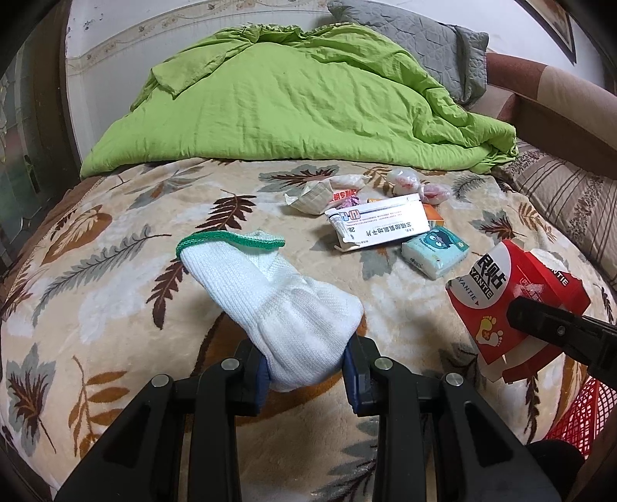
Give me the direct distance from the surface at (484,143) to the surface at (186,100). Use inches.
approx. 31.9 in
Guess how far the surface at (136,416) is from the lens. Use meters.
approx. 0.045 m
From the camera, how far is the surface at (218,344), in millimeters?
approx. 162 mm
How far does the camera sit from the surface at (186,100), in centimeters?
approx. 42.0 cm
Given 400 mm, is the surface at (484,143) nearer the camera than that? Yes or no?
no
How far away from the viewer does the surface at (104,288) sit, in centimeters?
approx. 18.9 cm
